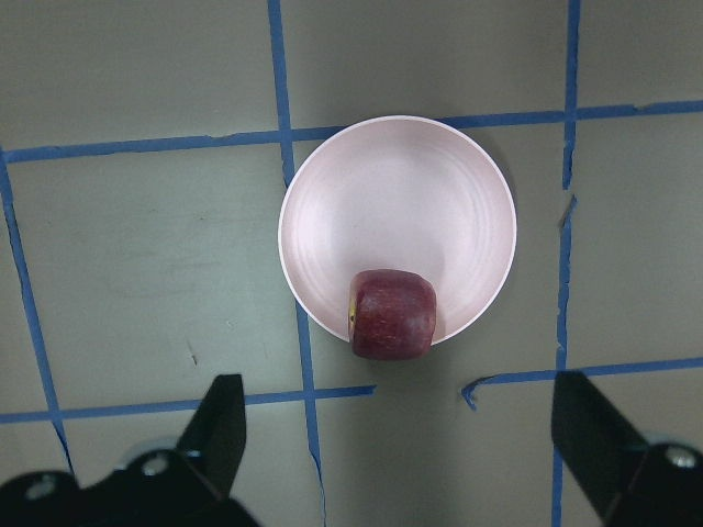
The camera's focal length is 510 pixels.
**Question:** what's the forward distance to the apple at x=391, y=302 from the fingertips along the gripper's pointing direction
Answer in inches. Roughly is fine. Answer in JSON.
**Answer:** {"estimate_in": 9}

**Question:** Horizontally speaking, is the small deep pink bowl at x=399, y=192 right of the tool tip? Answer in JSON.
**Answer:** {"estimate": true}

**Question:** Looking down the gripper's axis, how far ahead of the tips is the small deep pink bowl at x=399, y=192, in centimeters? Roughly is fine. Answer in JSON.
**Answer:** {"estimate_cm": 30}

